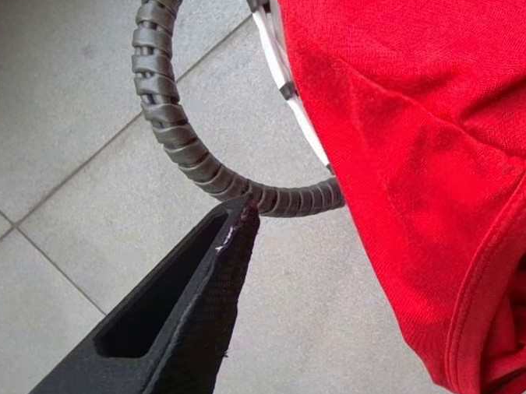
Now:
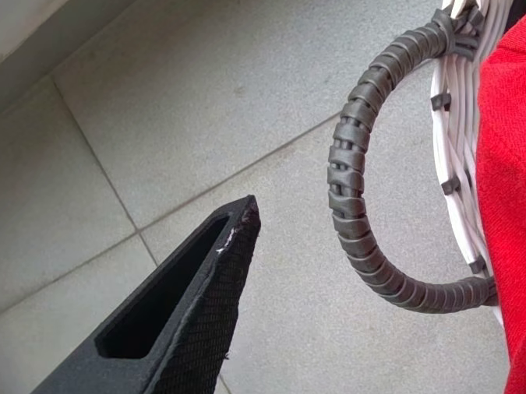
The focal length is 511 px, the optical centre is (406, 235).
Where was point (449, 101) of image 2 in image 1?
[267, 1]
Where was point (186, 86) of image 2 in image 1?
[24, 54]
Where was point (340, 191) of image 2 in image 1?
[152, 100]
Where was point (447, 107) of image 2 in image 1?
[267, 8]
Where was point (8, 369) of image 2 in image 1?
out of view
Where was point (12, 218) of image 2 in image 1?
out of view
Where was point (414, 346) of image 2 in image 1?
[333, 280]
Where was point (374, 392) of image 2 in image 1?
[304, 334]
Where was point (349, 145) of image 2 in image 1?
[149, 49]
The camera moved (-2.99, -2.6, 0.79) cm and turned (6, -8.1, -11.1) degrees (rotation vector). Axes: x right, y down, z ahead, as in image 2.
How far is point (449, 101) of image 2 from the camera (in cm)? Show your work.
Same point in image 1: (267, 1)
Lens distortion: small
Corrected for the turn = (267, 1) rotated by (-6, 8.1, 11.1) degrees = (385, 53)
Disparity in x = 385 - 449 = -64 px
Pixels from centre = 385 - 406 = -21 px
Depth = (focal length * move right - pixels from centre * move ahead) / disparity = (511 * (-2.99) - (-21) * 0.79) / (-64) = (-1527.89 - (-16.59)) / (-64) = -1511.3 / (-64) = 23.6 cm
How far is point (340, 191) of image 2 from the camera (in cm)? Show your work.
Same point in image 1: (152, 100)
Lens distortion: small
Corrected for the turn = (152, 100) rotated by (-6, 8.1, 11.1) degrees = (264, 125)
Disparity in x = 264 - 340 = -76 px
Pixels from centre = 264 - 406 = -142 px
Depth = (focal length * move right - pixels from centre * move ahead) / disparity = (511 * (-2.99) - (-142) * 0.79) / (-76) = (-1527.89 - (-112.18)) / (-76) = -1415.71 / (-76) = 18.6 cm
